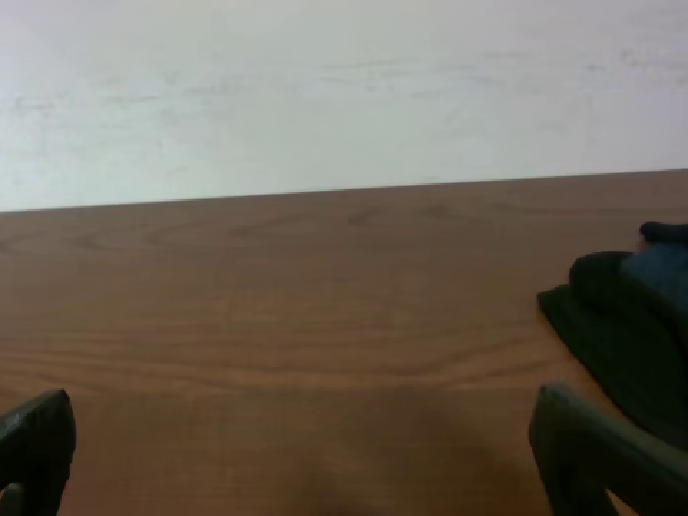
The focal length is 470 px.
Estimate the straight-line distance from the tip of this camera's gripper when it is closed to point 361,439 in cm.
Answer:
20.5

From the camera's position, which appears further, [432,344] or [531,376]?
[432,344]

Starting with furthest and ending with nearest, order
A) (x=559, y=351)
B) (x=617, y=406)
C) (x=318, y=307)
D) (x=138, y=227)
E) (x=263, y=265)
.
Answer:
(x=138, y=227) > (x=263, y=265) > (x=318, y=307) > (x=559, y=351) > (x=617, y=406)

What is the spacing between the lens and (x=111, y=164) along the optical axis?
57.4 centimetres

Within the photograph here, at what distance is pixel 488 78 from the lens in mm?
526

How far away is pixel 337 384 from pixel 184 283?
198 mm

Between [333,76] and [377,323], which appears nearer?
[377,323]

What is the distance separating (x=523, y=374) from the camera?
0.324m

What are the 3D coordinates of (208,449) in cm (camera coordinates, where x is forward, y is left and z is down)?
(28.0, 8.4, 11.8)

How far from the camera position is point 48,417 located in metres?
0.083

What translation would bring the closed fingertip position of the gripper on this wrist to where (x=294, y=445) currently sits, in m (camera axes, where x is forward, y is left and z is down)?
(0.187, 0.021, 0.080)

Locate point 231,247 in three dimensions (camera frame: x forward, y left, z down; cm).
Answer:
(48.9, 12.1, -1.1)

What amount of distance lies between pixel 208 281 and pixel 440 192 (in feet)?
0.970

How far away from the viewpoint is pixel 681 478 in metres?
0.067

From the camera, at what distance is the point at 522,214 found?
51.2cm

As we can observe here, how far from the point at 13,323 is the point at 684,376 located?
1.704 feet

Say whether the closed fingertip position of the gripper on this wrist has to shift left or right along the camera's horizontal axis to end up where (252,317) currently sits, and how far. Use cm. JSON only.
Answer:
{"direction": "left", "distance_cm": 6.8}

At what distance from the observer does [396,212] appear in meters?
0.529

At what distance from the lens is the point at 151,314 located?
0.396m

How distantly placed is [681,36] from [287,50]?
16.05 inches

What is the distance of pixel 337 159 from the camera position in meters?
0.572

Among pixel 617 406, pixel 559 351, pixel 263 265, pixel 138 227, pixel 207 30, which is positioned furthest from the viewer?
pixel 138 227

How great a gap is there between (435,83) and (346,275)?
251 mm

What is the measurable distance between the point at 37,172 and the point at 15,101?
94 millimetres

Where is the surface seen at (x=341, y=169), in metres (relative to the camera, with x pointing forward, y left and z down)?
(0.579, 0.004, -0.109)

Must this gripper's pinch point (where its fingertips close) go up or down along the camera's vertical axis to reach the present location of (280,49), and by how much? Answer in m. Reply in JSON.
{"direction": "up", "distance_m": 0.265}

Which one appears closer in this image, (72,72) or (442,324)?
(442,324)
